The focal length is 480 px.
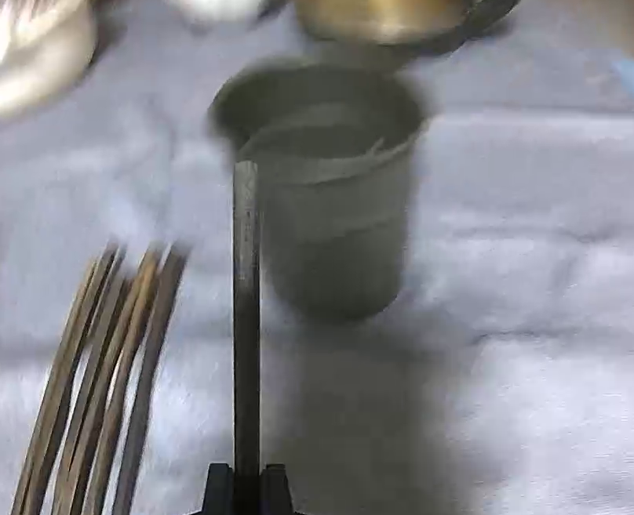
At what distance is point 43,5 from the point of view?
0.309m

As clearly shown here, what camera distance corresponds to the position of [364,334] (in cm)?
20.5

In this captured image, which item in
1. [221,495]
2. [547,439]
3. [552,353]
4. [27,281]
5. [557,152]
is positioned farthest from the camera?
[557,152]

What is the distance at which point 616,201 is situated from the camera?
9.92 inches

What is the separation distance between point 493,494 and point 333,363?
0.085m

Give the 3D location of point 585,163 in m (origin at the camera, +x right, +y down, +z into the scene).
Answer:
(0.173, -0.067, 0.273)

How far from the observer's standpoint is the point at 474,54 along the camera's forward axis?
36.2cm

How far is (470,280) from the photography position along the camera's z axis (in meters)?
0.220

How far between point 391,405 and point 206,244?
0.407ft

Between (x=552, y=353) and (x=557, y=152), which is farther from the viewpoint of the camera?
(x=557, y=152)

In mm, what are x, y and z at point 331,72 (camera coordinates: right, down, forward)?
(7, -71, 176)

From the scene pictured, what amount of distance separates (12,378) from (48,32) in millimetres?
283

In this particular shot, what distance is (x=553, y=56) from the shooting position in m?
0.367

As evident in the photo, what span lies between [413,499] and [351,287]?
0.085 m

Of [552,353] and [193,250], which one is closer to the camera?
[552,353]

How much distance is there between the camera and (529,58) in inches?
14.23

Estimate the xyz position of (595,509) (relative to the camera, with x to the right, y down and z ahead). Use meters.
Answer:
(0.116, 0.091, 0.150)

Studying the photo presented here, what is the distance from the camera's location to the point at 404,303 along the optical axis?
0.213 metres

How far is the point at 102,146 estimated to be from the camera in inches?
12.46

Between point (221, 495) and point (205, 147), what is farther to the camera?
point (205, 147)

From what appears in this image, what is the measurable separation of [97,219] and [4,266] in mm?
67

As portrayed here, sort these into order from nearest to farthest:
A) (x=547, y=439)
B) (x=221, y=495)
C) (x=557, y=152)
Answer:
(x=221, y=495) → (x=547, y=439) → (x=557, y=152)

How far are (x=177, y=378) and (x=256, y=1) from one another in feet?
1.122
